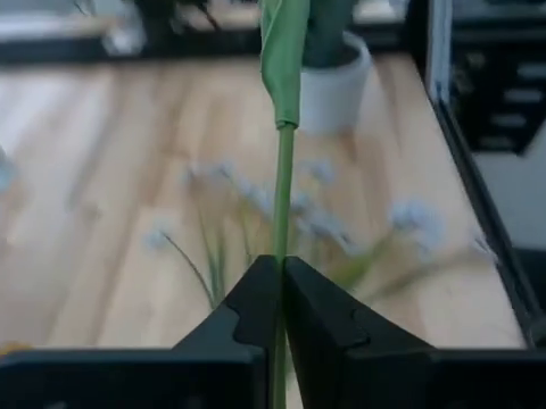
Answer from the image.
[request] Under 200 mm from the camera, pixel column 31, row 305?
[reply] No
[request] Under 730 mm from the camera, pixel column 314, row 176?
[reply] Yes
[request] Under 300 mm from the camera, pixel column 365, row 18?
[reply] No
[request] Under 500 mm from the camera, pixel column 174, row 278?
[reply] Yes
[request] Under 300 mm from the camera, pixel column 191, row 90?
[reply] No
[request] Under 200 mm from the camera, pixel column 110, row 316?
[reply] No
